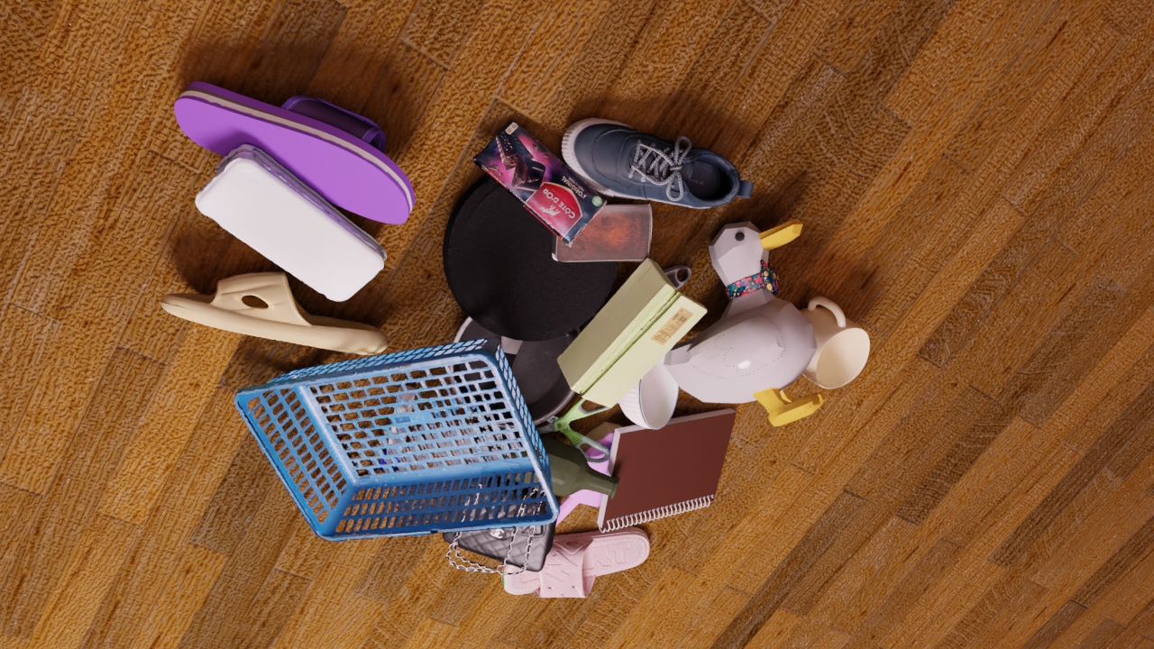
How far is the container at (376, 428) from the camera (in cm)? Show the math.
Edge pixels: (273, 469), (534, 428)
Real span ≈ 33.3 cm
Apparent span = √((534 - 273)² + (469 - 428)²) = 264 px
Focal length ≈ 830 px
Distance from the camera = focal length · real span / apparent span = 830 · 33.3 / 264 = 104.7 cm
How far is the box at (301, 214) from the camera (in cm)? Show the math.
Edge pixels: (216, 169), (372, 280)
Real span ≈ 21.6 cm
Apparent span = √((372 - 216)² + (280 - 169)²) = 191 px
Distance from the camera = focal length · real span / apparent span = 830 · 21.6 / 191 = 93.9 cm
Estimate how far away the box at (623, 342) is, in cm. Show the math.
Edge pixels: (674, 284), (575, 392)
Real span ≈ 18.8 cm
Apparent span = √((674 - 575)² + (392 - 284)²) = 147 px
Distance from the camera = focal length · real span / apparent span = 830 · 18.8 / 147 = 106.1 cm
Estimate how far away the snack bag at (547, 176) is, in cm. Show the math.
Edge pixels: (494, 138), (588, 223)
Real span ≈ 15.1 cm
Apparent span = √((588 - 494)² + (223 - 138)²) = 127 px
Distance from the camera = focal length · real span / apparent span = 830 · 15.1 / 127 = 98.7 cm
